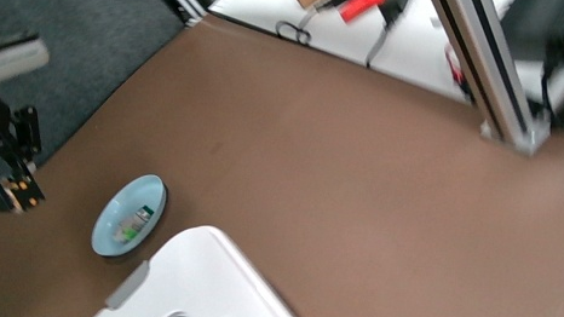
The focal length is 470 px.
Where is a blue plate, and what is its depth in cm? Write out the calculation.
Pixel: (130, 215)
Endpoints: (95, 252), (163, 184)
Apparent size = √((163 − 95)² + (252 − 184)²) = 96 px
Physical size ≈ 18.6 cm
Depth = focal length × physical size / apparent size = 470 × 18.6 / 96 = 91.1 cm
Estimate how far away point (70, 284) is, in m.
0.91
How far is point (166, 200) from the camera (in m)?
0.91
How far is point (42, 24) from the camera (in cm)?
130.2
